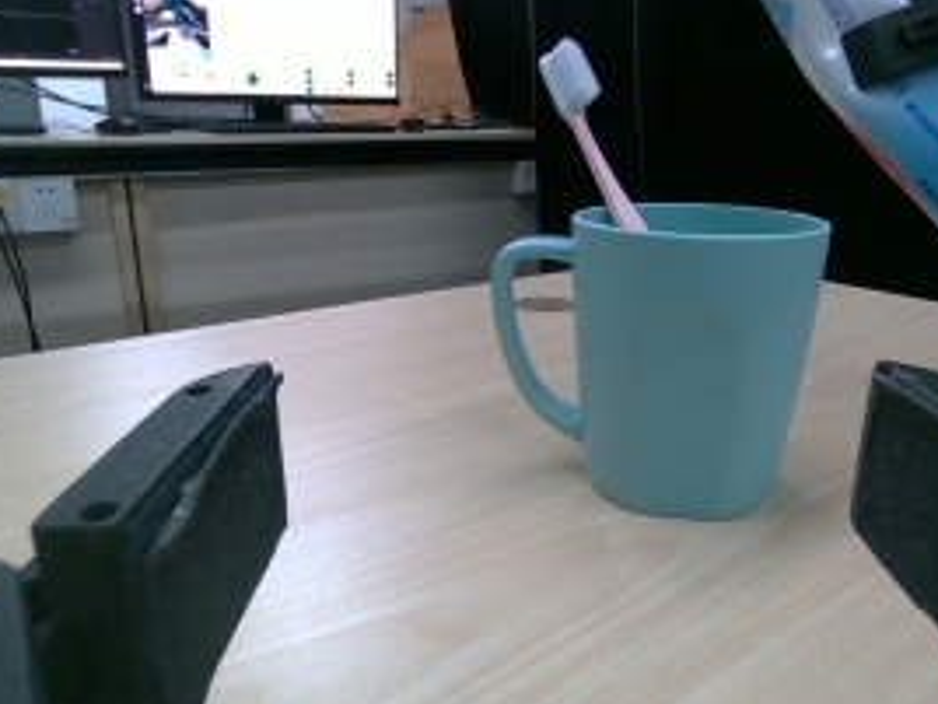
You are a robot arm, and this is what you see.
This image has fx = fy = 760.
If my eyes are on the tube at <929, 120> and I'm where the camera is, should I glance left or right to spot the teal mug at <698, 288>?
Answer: left
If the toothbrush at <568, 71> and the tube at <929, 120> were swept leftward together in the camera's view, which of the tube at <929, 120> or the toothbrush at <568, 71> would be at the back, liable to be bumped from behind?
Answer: the tube
